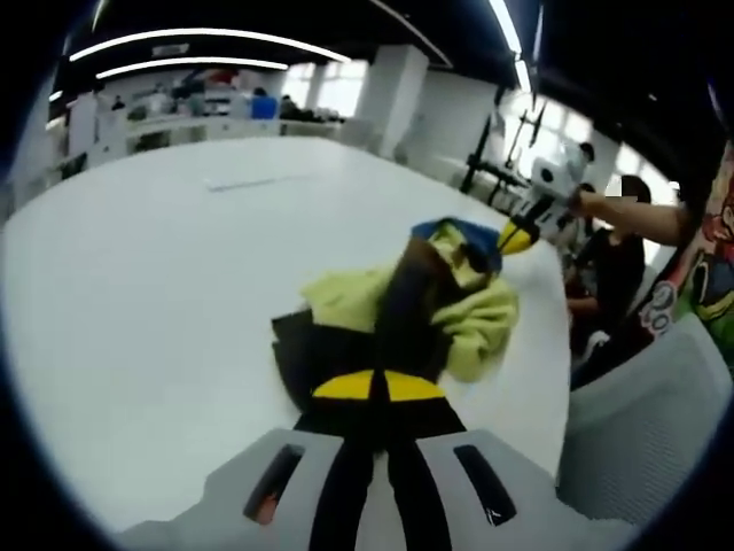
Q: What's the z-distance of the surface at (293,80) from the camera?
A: It's roughly 453.4 centimeters from the lens.
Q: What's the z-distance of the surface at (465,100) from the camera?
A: It's roughly 360.8 centimeters from the lens.
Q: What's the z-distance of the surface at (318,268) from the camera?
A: It's roughly 23.7 centimeters from the lens.
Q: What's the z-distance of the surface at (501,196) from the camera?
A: It's roughly 194.0 centimeters from the lens.
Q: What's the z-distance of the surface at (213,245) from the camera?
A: It's roughly 21.9 centimeters from the lens.
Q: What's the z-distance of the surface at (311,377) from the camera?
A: It's roughly 12.8 centimeters from the lens.
